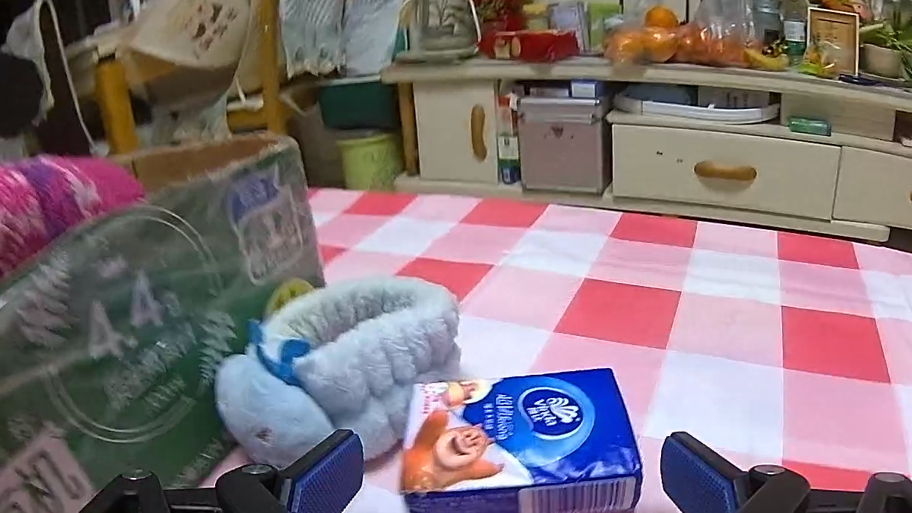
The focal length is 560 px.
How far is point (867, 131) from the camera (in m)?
1.015
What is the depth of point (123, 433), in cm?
13.9
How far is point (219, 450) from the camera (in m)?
0.182
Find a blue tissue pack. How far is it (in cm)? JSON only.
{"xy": [530, 446], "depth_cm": 15.8}
